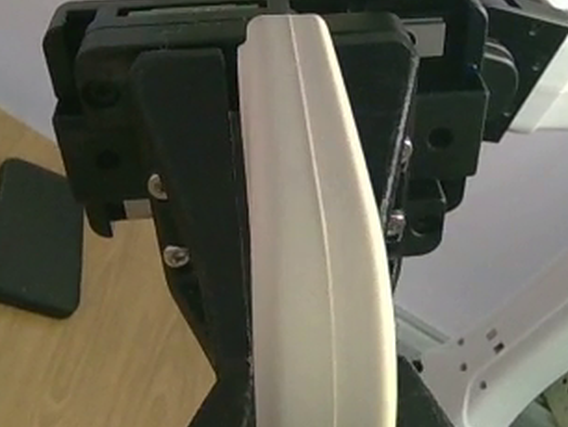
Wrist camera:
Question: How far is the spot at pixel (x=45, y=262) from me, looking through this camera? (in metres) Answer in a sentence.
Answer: The spot at pixel (x=45, y=262) appears at a camera distance of 0.571m.

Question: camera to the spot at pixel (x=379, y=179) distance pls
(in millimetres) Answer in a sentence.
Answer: The camera sees the spot at pixel (x=379, y=179) at a depth of 131mm.

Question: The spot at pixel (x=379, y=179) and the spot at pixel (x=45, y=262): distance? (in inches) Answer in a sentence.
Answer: The 3D distance between the spot at pixel (x=379, y=179) and the spot at pixel (x=45, y=262) comes to 19.1in.

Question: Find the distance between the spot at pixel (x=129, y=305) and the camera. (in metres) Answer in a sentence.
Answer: Relative to the camera, the spot at pixel (x=129, y=305) sits at a depth of 0.613m.

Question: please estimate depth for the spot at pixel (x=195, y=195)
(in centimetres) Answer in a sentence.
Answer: The spot at pixel (x=195, y=195) appears at a camera distance of 13.0cm.

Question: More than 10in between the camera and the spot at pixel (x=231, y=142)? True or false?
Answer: false

